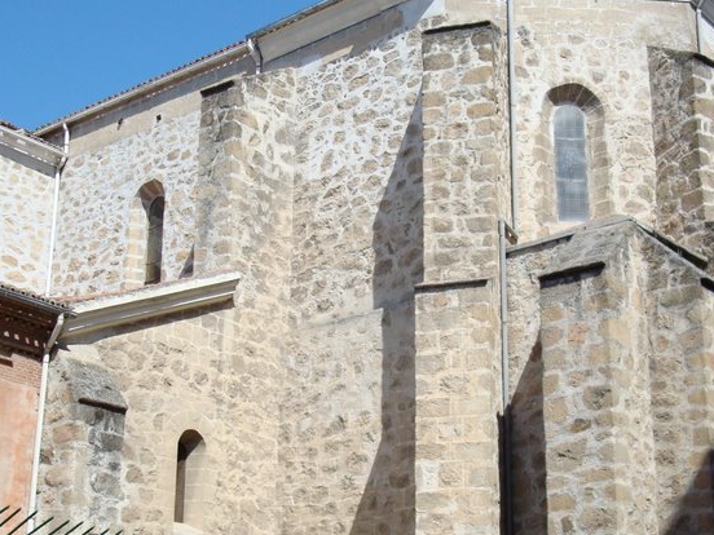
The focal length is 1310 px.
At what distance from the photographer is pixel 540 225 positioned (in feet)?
60.5

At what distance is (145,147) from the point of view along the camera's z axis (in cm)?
2331

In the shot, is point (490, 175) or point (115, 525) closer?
point (115, 525)

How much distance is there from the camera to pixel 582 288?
1576 centimetres

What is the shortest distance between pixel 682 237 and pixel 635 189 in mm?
1041

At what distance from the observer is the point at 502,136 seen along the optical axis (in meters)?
18.2

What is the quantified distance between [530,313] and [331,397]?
3.15m

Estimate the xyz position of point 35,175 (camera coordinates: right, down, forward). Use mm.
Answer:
(-5908, -1694, 24380)

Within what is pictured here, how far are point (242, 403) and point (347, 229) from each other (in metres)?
3.04

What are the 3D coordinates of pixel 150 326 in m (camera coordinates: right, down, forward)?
(-2.58, 0.74, 16.49)

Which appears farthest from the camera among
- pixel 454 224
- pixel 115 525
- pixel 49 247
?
pixel 49 247

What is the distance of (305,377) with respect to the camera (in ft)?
61.2

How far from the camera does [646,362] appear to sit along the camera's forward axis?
53.0 ft

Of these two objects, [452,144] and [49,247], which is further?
[49,247]

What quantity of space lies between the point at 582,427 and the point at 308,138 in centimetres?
711

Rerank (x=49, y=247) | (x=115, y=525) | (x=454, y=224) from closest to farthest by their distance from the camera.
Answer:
(x=115, y=525)
(x=454, y=224)
(x=49, y=247)

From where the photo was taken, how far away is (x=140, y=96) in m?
23.8

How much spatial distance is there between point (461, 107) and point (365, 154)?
209 cm

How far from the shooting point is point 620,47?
19.7m

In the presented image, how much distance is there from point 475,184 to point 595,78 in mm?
3225

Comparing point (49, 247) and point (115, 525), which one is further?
point (49, 247)

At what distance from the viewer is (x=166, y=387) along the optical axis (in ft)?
54.2

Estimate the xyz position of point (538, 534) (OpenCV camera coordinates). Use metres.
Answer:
(2.25, 3.31, 16.09)
